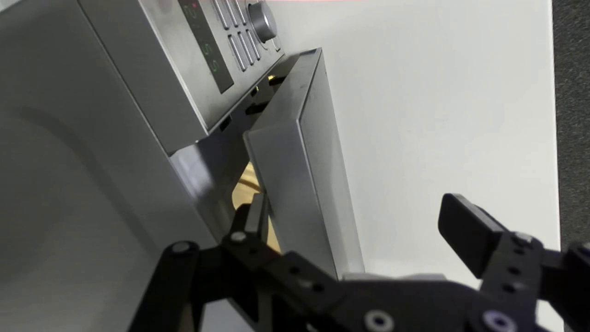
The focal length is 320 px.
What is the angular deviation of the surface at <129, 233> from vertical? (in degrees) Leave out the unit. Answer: 89
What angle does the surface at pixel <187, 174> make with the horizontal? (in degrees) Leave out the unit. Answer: 89
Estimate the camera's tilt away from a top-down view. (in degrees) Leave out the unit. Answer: 29
